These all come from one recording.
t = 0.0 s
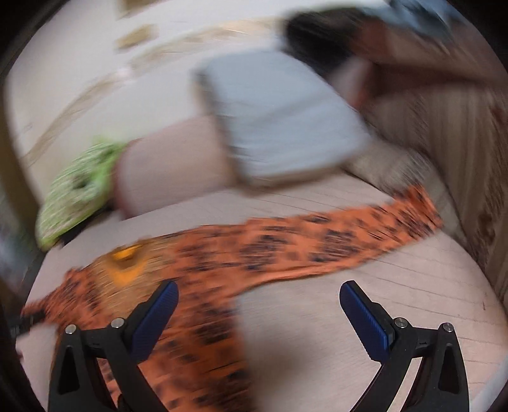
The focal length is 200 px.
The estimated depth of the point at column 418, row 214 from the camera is 30 cm.
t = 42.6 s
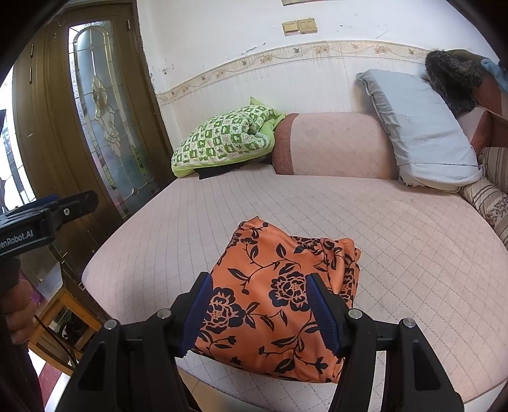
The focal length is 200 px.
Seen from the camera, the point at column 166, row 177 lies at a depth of 131 cm.
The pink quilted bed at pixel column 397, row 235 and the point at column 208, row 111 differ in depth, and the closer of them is the pink quilted bed at pixel column 397, row 235.
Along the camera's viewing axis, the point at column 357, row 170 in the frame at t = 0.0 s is 44 cm out.
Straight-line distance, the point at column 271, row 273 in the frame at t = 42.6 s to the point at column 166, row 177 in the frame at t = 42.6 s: 128 cm.
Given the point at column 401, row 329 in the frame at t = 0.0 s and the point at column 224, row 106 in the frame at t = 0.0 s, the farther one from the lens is the point at column 224, row 106 in the frame at t = 0.0 s.
